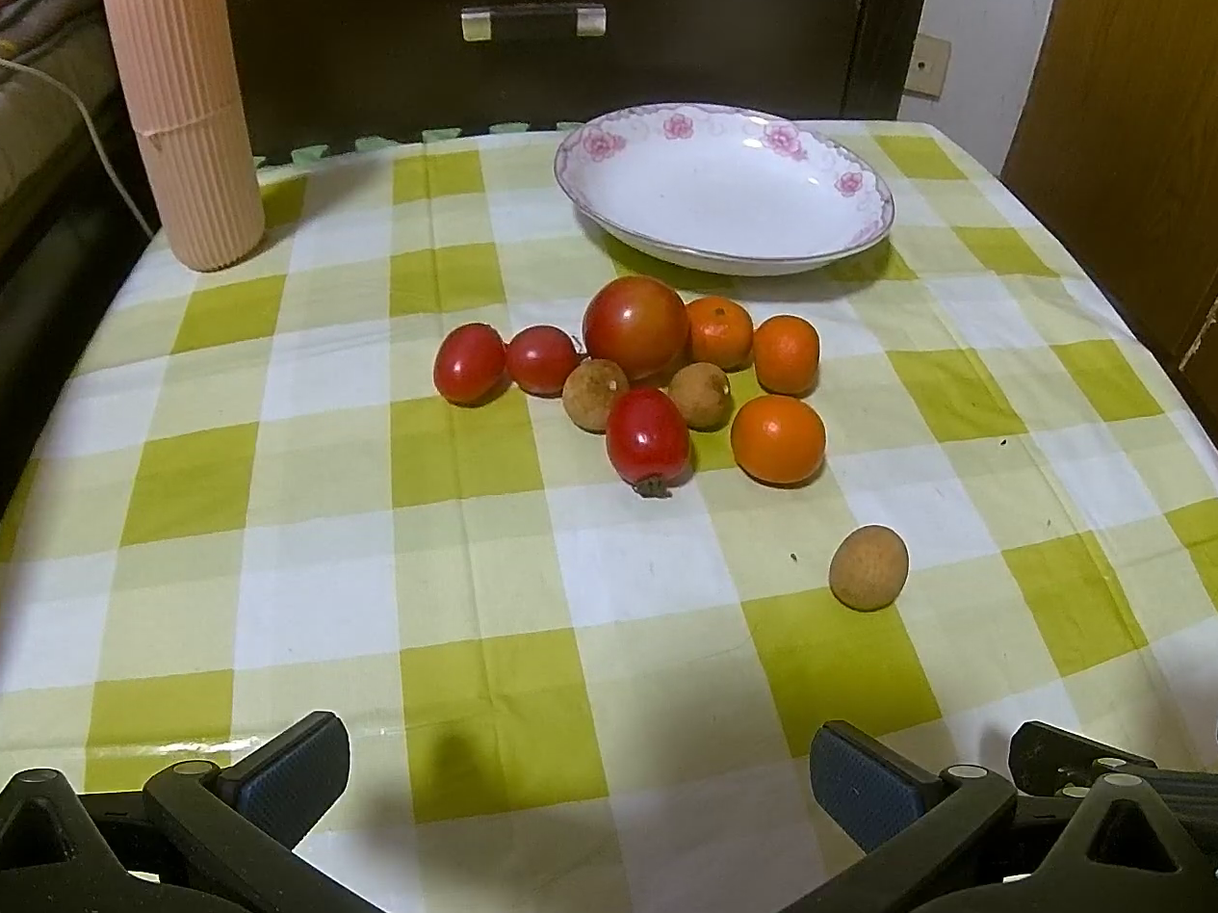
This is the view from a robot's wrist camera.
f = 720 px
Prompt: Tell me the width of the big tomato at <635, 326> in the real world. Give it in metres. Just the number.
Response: 0.044

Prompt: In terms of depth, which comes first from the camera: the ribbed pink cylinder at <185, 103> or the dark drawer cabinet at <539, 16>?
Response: ribbed pink cylinder

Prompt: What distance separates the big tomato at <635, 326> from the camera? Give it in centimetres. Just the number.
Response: 26.5

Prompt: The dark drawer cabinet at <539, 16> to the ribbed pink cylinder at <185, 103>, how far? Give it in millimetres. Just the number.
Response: 225

